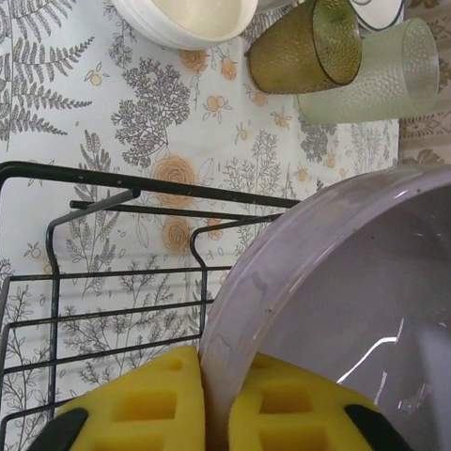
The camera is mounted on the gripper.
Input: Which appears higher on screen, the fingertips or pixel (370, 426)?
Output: The fingertips.
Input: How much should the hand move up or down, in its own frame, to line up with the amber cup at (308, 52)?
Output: Up 74 mm.
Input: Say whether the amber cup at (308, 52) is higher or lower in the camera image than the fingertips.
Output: Higher.
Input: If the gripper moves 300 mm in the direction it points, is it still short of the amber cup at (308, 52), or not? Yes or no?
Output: No.
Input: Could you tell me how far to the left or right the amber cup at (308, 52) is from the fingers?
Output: Right 74 mm.
